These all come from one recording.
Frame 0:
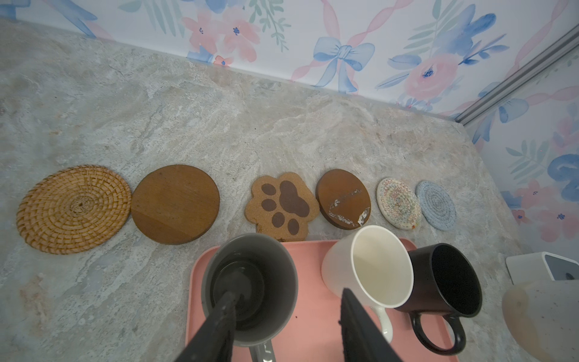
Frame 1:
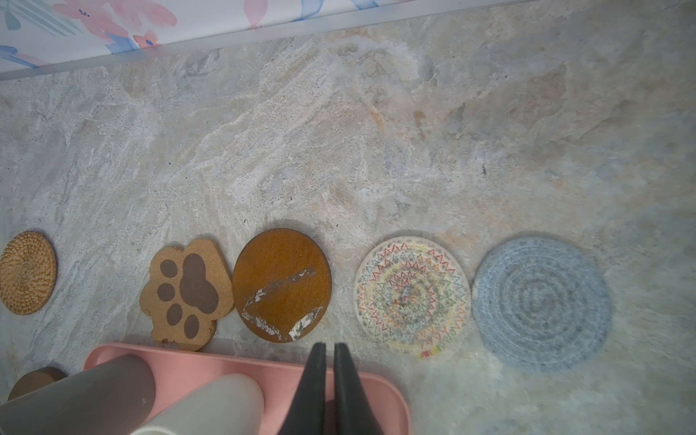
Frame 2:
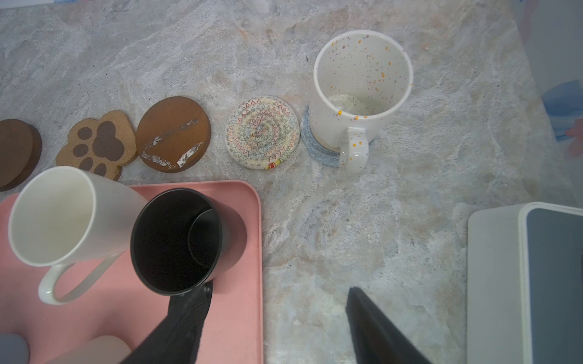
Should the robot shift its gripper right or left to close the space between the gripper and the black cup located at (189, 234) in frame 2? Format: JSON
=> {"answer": "left"}
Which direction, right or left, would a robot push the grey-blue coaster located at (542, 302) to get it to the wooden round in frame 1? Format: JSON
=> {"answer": "left"}
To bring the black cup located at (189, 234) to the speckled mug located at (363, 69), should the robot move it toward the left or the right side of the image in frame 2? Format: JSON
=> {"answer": "right"}
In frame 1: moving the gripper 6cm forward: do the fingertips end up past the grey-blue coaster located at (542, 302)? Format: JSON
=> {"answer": false}
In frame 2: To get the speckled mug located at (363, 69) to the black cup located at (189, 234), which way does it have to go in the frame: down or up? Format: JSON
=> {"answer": "down"}
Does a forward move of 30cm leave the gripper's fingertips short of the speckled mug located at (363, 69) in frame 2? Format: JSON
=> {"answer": false}
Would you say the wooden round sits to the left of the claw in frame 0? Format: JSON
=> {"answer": true}
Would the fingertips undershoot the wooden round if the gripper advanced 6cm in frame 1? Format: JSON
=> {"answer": true}
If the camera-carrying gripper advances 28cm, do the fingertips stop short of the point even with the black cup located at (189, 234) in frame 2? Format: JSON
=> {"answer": false}
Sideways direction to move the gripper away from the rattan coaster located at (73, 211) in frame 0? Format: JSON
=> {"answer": "right"}
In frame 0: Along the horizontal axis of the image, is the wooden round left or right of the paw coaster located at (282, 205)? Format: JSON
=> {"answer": "left"}
